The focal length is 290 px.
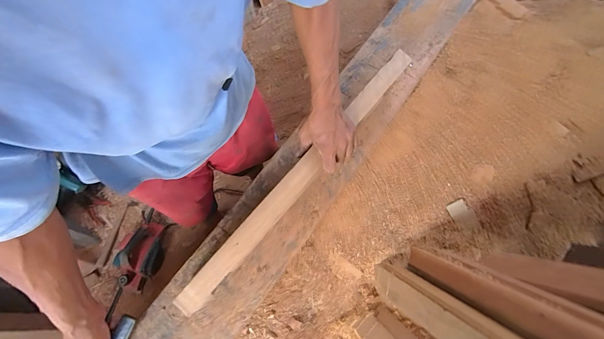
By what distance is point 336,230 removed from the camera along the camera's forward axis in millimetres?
784

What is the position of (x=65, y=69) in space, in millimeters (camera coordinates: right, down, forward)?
(-183, -78, 223)

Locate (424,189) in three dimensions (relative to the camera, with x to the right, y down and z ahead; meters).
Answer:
(0.319, 0.051, 0.750)

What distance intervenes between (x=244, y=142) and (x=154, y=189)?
242mm

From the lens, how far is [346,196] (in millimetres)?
781

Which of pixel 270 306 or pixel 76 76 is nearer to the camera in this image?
pixel 76 76

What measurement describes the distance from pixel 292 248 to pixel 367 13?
138.6 centimetres

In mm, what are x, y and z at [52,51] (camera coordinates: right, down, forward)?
(-179, -85, 206)

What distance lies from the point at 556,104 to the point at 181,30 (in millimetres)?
824

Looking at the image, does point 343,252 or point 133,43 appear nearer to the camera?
point 133,43

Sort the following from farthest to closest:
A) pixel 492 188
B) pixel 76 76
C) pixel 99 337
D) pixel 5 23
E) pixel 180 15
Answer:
pixel 492 188 → pixel 99 337 → pixel 180 15 → pixel 76 76 → pixel 5 23

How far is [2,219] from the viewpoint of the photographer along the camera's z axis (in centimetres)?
28.9

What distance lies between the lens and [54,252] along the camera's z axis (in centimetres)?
38.7

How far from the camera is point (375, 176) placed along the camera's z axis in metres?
0.764

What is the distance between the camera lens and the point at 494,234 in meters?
0.722

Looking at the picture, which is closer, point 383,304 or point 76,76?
point 76,76

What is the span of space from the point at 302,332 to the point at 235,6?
0.763 metres

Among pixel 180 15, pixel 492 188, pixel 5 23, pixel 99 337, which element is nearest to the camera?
pixel 5 23

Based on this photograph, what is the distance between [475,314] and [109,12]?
670 millimetres

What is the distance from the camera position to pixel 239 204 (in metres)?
0.635

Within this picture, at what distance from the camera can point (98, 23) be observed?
0.216 meters

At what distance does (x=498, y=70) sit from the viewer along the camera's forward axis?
728 mm

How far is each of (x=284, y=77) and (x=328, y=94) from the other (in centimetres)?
100.3
